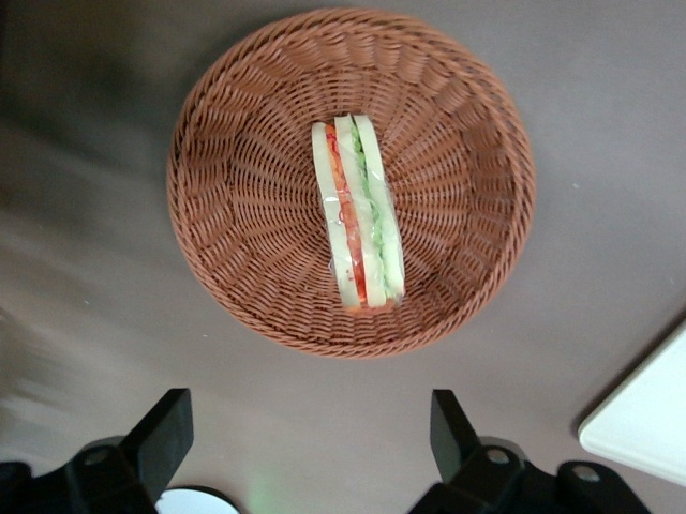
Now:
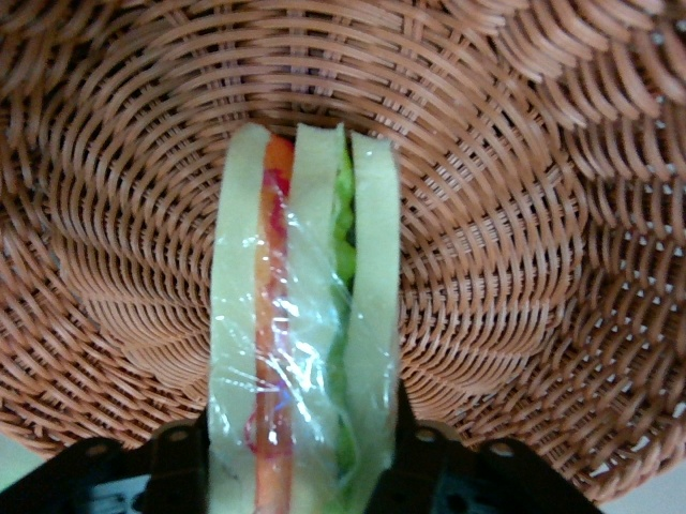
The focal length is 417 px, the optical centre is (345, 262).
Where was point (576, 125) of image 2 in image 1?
[435, 95]
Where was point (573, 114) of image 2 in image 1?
[431, 90]
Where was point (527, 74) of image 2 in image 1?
[410, 81]
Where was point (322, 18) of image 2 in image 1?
[334, 81]
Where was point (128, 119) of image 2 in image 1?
[267, 136]
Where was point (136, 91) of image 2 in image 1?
[269, 125]
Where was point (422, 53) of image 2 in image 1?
[372, 84]
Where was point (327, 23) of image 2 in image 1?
[336, 82]
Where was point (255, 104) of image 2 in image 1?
[315, 118]
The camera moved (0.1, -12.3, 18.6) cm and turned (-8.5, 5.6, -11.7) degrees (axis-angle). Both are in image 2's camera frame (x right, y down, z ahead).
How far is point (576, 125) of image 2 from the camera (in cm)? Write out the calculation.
In image 1: (435, 95)
Lens distortion: small
With the camera's turn undone = (435, 95) rotated by (8.5, -5.6, 11.7) degrees = (438, 42)
Parallax in x = 438 − 576 = -138 px
Pixels from centre = 438 − 345 = 93 px
Depth = (focal length × move right − pixels from centre × move ahead) ÷ parallax = (417 × 0.1 − 93 × 18.6) ÷ (-138) = (41.7 − 1729.8) ÷ (-138) = -1688.1 ÷ (-138) = 12.2 cm
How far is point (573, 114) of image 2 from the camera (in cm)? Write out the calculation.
In image 1: (431, 90)
Lens distortion: small
With the camera's turn undone = (431, 90) rotated by (8.5, -5.6, 11.7) degrees = (435, 36)
Parallax in x = 435 − 573 = -138 px
Pixels from centre = 435 − 345 = 90 px
Depth = (focal length × move right − pixels from centre × move ahead) ÷ parallax = (417 × 0.1 − 90 × 18.6) ÷ (-138) = (41.7 − 1674) ÷ (-138) = -1632.3 ÷ (-138) = 11.8 cm
